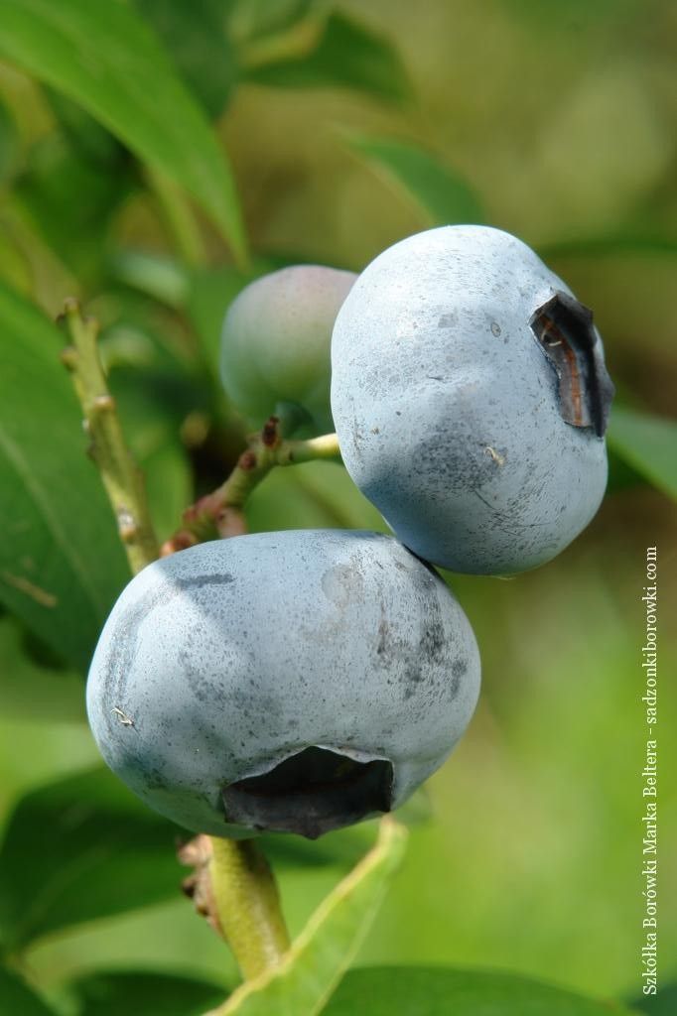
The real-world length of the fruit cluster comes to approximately 3 centimetres.
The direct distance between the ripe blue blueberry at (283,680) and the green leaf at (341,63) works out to 10 centimetres.
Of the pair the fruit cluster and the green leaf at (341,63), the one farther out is the green leaf.
